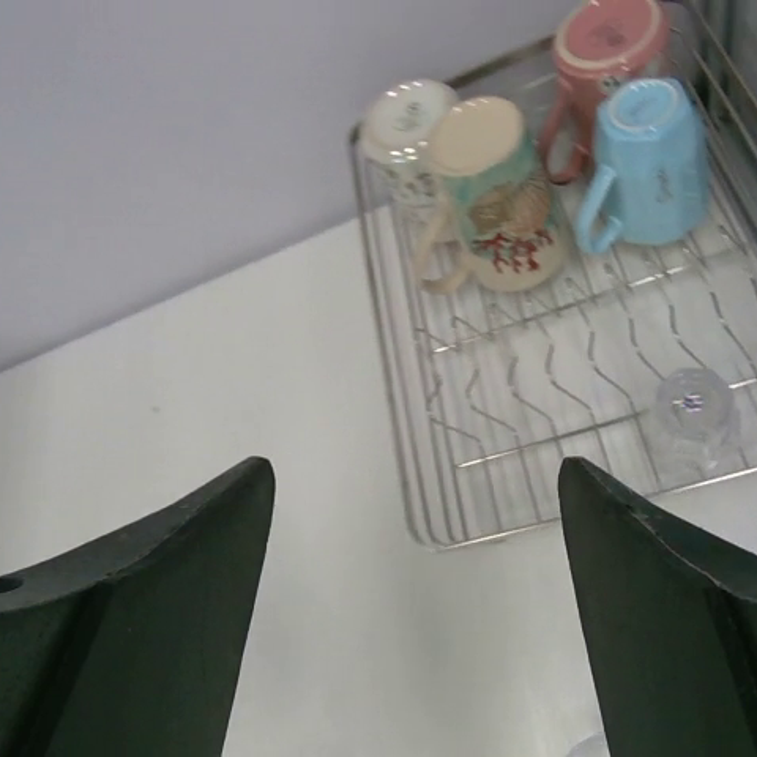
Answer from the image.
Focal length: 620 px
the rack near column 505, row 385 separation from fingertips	15.5 in
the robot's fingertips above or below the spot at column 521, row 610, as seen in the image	above
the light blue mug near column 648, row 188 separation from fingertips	15.1 in
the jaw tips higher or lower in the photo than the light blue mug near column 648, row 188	lower
